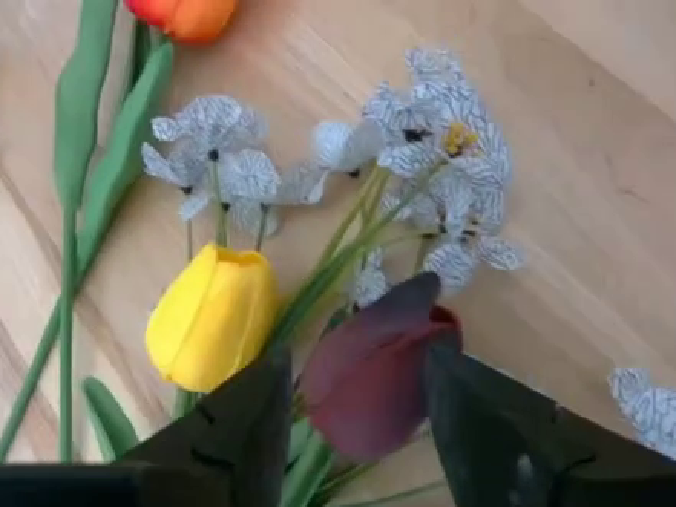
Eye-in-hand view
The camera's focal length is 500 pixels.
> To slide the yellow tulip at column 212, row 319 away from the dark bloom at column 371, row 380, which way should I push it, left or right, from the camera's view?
left
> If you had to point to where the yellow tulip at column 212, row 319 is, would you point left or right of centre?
left
